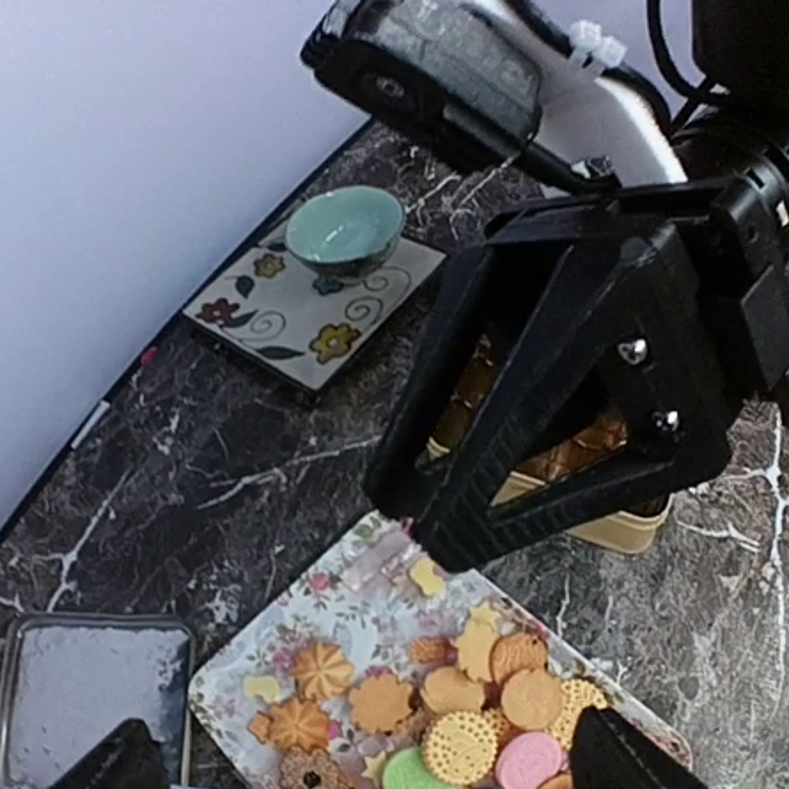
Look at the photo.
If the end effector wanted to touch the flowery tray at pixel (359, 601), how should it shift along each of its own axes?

left: 3 millimetres; down: 200 millimetres; forward: 276 millimetres

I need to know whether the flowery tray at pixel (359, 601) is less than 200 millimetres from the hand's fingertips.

no

